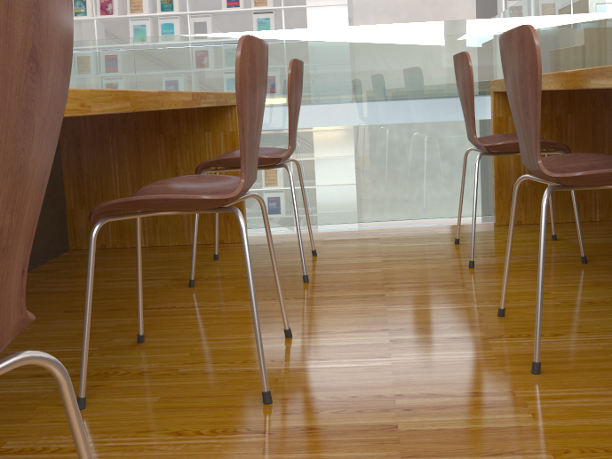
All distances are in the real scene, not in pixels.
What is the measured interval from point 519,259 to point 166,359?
1316 mm

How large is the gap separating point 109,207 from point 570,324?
110cm

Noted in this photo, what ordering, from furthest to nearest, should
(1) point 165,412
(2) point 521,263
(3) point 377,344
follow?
(2) point 521,263, (3) point 377,344, (1) point 165,412

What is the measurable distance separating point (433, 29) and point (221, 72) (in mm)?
4972

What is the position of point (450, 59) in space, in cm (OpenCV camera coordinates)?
(60, -71, 321)

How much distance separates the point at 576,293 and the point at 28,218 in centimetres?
180

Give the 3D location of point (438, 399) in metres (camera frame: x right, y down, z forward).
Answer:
(0.25, 0.32, 1.47)

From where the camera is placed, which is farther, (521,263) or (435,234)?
(435,234)

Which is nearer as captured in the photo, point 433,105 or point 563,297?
point 563,297

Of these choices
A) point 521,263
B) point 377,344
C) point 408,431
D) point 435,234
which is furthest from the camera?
point 435,234

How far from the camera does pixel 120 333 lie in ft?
6.67

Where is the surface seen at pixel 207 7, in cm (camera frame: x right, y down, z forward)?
(-140, -315, 1109)

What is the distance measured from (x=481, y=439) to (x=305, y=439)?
29cm

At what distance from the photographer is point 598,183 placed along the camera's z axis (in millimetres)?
1554

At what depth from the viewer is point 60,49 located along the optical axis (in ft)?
2.19

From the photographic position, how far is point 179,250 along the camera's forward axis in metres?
3.11

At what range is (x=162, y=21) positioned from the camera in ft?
29.6

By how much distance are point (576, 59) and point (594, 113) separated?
25 centimetres

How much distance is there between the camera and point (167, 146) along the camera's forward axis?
3159mm

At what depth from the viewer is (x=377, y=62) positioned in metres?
3.21

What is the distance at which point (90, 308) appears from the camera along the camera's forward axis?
1.54 meters

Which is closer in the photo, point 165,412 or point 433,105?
point 165,412

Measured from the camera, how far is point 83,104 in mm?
1430
